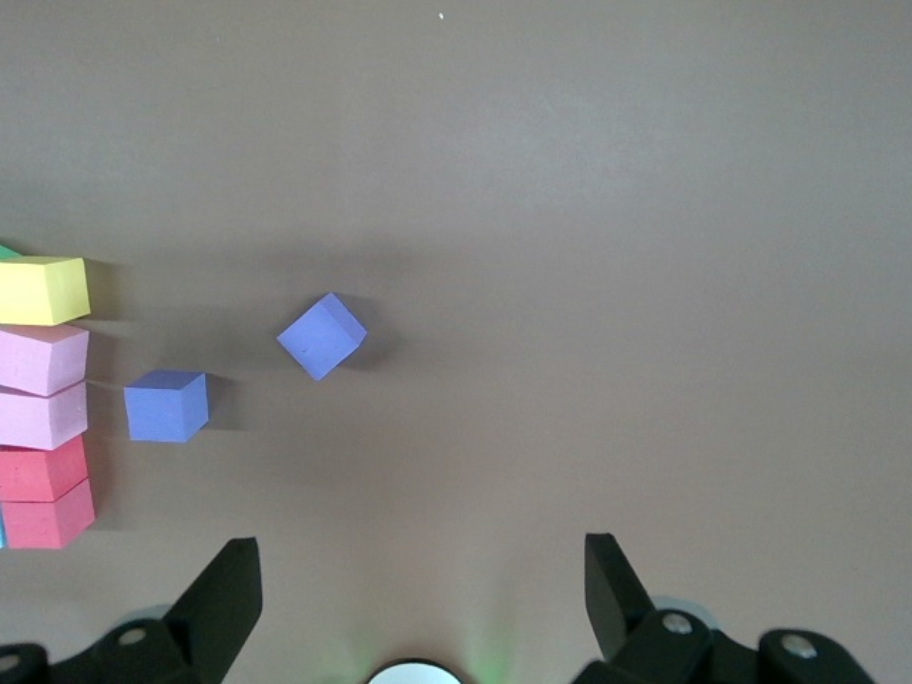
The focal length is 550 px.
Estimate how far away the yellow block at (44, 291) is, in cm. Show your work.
Actual size ≈ 6.6 cm
Edges: (44, 258), (44, 324)
Size in the image = 324 - 258 = 66 px
Depth = focal length × actual size / size in the image = 550 × 6.6 / 66 = 55.0 cm
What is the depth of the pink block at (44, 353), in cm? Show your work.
Actual size ≈ 7.2 cm
Edges: (44, 327), (44, 395)
Size in the image = 395 - 327 = 68 px
Depth = focal length × actual size / size in the image = 550 × 7.2 / 68 = 58.2 cm
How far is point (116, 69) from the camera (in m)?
0.545
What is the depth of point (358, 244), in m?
0.590
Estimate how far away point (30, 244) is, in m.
0.590
